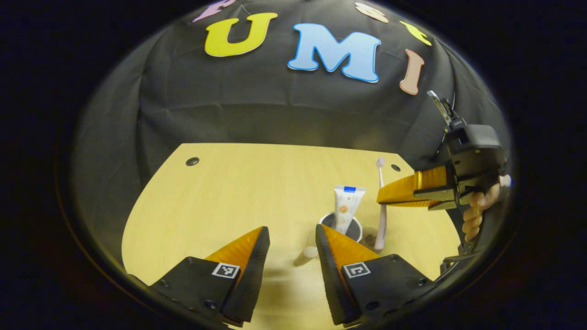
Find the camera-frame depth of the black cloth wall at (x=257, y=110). 53 cm.
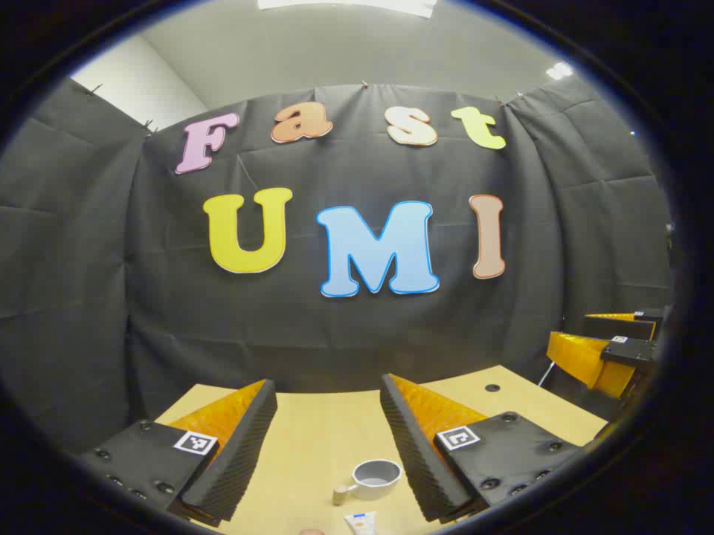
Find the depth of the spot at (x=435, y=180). 77 cm.
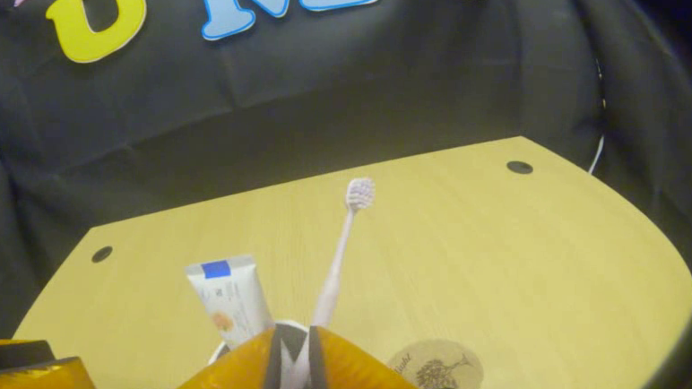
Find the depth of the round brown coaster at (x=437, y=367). 18 cm.
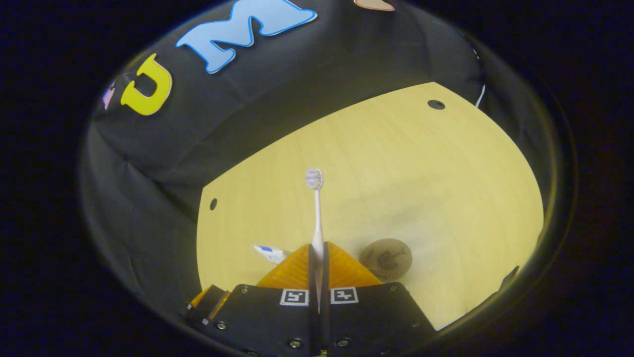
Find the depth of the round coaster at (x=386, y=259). 21 cm.
